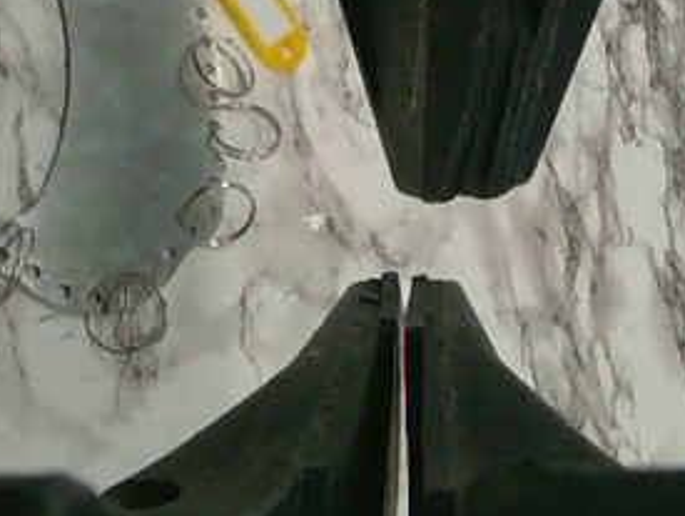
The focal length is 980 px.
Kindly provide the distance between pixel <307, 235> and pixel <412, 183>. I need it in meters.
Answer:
0.209 m.
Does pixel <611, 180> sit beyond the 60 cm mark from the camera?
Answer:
No.
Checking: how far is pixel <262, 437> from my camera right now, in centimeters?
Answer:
8.7 cm.
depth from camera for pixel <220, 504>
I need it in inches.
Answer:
2.8 in.
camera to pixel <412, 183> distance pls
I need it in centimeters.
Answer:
12.7 cm.
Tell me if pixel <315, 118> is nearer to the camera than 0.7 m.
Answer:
Yes.
